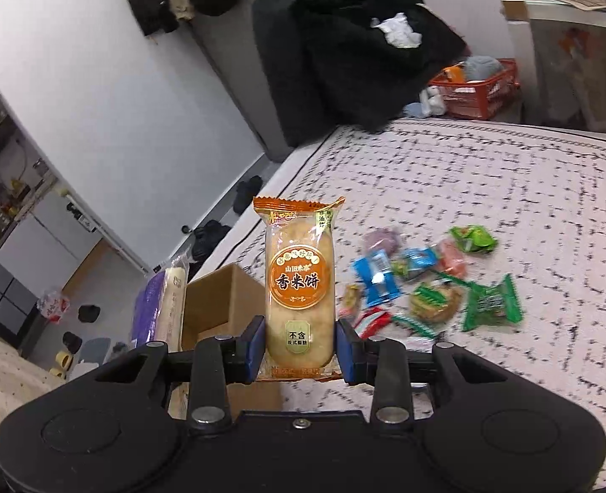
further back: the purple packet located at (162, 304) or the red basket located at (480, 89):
the red basket
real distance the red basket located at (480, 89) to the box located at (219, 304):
58.0 centimetres
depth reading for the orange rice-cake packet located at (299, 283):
13.8 centimetres
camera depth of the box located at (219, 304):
43.2 centimetres
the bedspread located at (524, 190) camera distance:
34.6 centimetres
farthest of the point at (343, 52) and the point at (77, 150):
the point at (77, 150)
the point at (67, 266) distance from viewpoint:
203.9 centimetres
